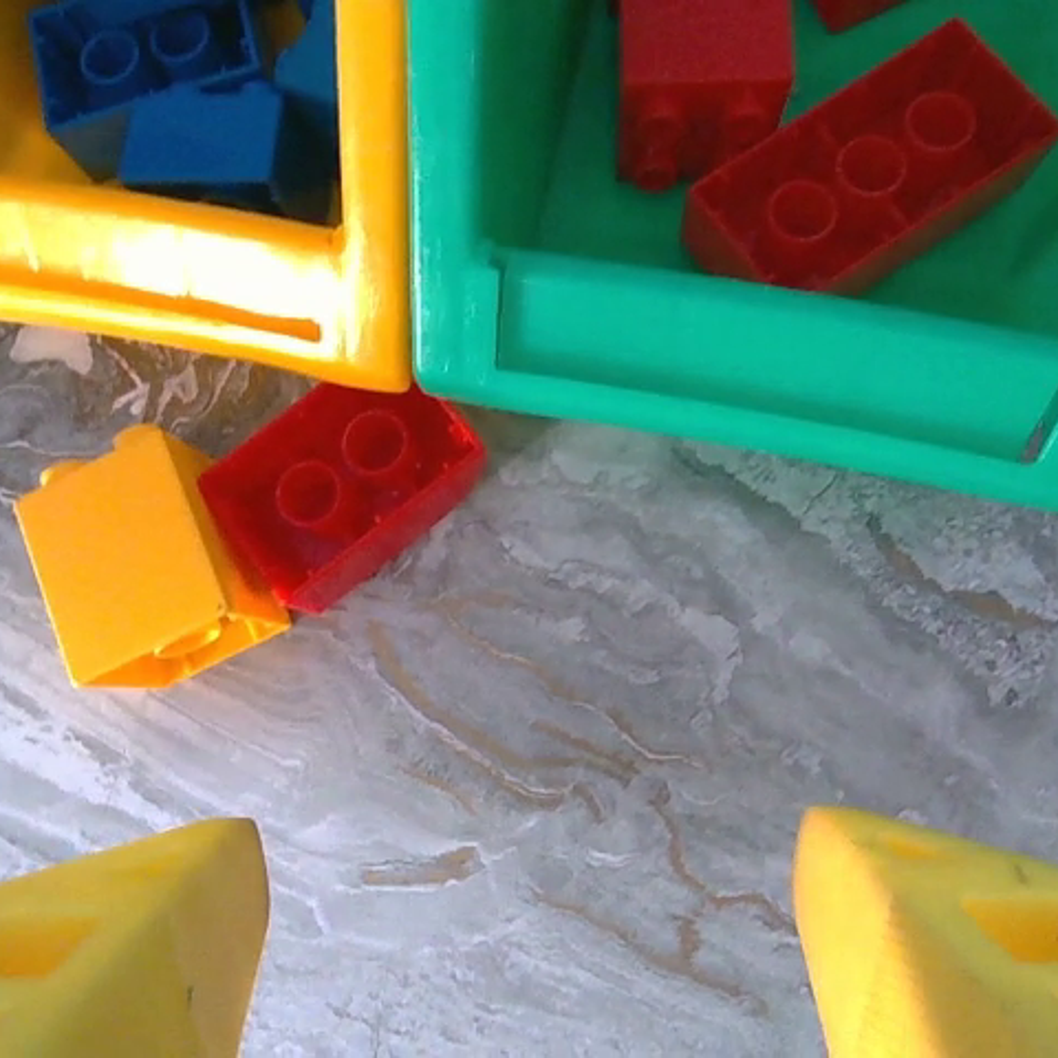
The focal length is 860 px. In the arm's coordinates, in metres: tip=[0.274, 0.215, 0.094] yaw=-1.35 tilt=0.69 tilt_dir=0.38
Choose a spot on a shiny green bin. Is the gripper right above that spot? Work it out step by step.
Shiny green bin: at (761, 364)
Spot straight below the gripper: (583, 803)
Offset right in the picture ≈ 0.035 m
Offset up in the picture ≈ 0.070 m
Picture right, in the arm's axes = (cos(yaw), sin(yaw)) = (cos(-1.35), sin(-1.35)) = (0.219, -0.976)
Picture up, in the arm's axes = (-sin(yaw), cos(yaw)) = (0.976, 0.219)
Move = offset right * picture right + offset up * picture up = 0.035 * (0.219, -0.976) + 0.070 * (0.976, 0.219) = (0.076, -0.019) m
Goal = tip + move = (0.274, 0.215) + (0.076, -0.019) = (0.350, 0.196) m
Length of the move = sqrt(0.076^2 + (-0.019)^2) = 0.078 m
Lined up (within 0.02 m)? 0.078 >= 0.02, so no
